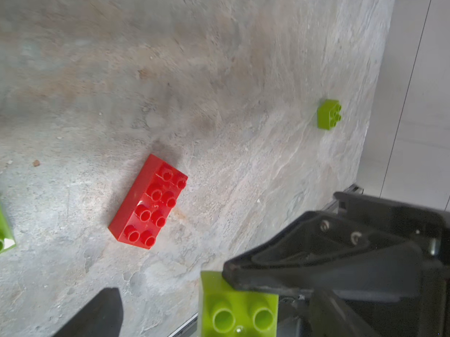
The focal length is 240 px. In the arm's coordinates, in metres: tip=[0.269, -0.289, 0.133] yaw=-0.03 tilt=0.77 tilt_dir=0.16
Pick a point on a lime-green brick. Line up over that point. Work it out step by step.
Lime-green brick: at (237, 321)
Going straight down, the gripper lands at: (207, 286)
Gap right in the image ~ 0.007 m
Gap up in the image ~ -0.015 m
Image right, in the arm's axes = (cos(yaw), sin(yaw)) = (cos(-0.03), sin(-0.03)) = (1.000, -0.030)
Image up, in the arm's axes = (-sin(yaw), cos(yaw)) = (0.030, 1.000)
Move = gap right * image right + gap up * image up = 0.007 * (1.000, -0.030) + (-0.015) * (0.030, 1.000) = (0.007, -0.015) m
Goal = tip + move = (0.269, -0.289) + (0.007, -0.015) = (0.276, -0.304) m
Length of the move = sqrt(0.007**2 + (-0.015)**2) = 0.017 m
Lined up already (within 0.02 m)? 0.017 < 0.02, so yes
